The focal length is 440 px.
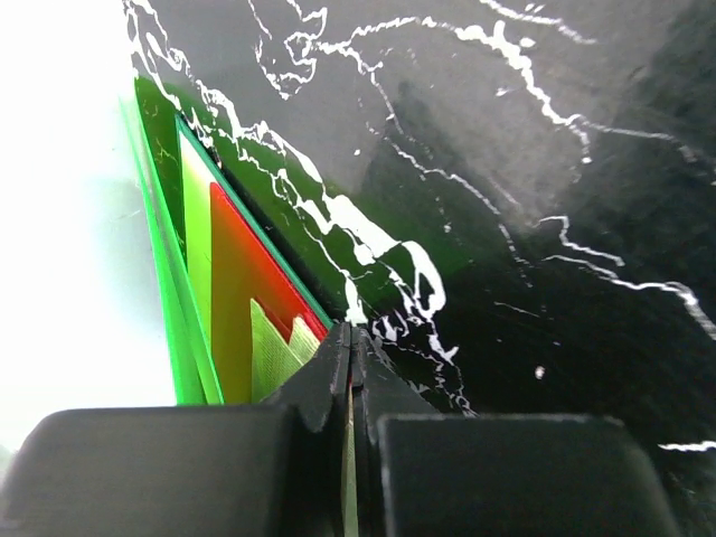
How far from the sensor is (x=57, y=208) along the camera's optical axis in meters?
0.263

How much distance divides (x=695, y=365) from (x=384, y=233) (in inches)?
2.94

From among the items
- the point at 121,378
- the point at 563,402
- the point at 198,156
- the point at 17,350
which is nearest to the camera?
the point at 563,402

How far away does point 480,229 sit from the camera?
9.5 cm

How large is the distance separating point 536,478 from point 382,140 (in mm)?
91

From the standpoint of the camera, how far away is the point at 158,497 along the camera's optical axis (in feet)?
0.098

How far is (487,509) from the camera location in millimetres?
30

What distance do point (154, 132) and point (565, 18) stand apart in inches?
9.08

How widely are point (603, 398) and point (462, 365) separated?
0.121ft

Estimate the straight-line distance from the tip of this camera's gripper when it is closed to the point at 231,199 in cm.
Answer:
8.6

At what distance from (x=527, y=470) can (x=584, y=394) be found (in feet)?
0.230

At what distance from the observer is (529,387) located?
10.2cm

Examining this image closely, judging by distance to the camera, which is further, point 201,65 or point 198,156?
point 198,156

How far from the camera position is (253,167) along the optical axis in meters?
0.167

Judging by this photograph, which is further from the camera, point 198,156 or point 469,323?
point 198,156

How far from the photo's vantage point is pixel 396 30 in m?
0.092

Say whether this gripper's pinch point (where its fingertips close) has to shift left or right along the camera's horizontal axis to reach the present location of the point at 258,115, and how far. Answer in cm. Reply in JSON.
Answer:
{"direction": "left", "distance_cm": 3.3}

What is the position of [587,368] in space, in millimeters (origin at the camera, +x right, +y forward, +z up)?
(46, 88, -19)

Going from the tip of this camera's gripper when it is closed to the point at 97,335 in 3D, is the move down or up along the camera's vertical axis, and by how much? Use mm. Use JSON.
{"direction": "down", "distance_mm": 34}

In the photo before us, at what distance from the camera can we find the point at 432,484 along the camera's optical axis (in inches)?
1.22

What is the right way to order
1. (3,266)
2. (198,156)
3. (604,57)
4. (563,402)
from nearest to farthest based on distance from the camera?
(604,57), (563,402), (198,156), (3,266)

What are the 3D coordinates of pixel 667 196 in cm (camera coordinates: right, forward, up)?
(4.7, 6.6, 1.2)

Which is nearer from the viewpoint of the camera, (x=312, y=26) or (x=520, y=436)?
(x=520, y=436)

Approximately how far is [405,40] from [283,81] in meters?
0.051

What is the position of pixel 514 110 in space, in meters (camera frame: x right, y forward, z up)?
(0.028, 0.079, 0.030)

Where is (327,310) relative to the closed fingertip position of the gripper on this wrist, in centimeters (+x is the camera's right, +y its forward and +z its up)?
(-1.0, 1.6, 0.5)

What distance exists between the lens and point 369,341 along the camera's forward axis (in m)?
0.122
